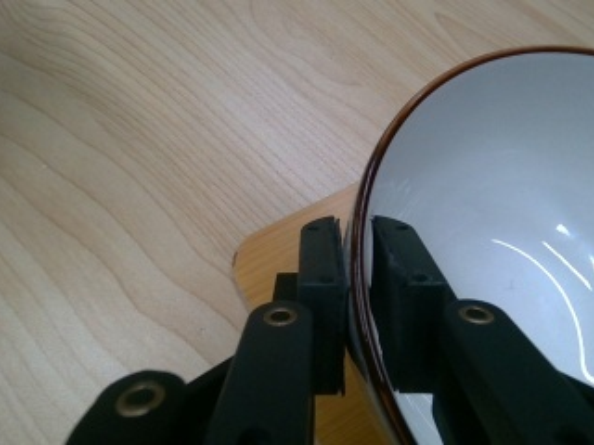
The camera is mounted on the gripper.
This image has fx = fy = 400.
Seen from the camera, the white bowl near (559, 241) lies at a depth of 0.127 m.
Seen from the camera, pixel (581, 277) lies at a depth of 0.127 m.
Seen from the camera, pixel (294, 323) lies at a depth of 0.066 m.
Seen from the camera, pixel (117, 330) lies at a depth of 0.140 m.
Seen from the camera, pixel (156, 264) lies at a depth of 0.149 m.
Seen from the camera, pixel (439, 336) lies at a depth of 0.070 m.
